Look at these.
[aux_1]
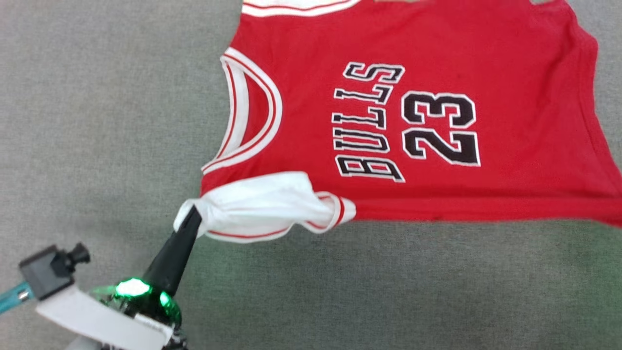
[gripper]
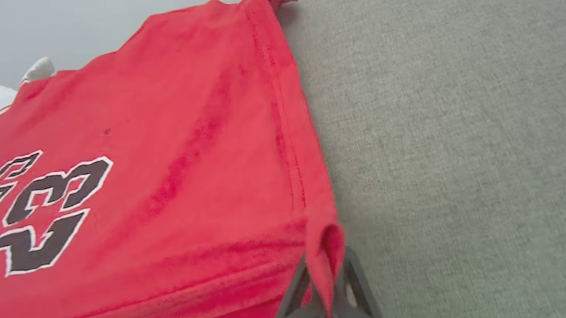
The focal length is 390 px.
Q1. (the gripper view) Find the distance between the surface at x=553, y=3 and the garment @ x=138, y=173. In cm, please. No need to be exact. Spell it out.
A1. twenty-seven centimetres

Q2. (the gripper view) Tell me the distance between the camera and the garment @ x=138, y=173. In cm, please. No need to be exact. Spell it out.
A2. twenty-four centimetres

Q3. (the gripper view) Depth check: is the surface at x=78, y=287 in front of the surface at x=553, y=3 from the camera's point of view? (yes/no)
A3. yes

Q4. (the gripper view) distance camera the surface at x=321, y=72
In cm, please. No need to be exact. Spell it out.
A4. twenty-six centimetres

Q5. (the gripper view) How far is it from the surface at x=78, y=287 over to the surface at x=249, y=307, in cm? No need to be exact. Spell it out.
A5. nine centimetres

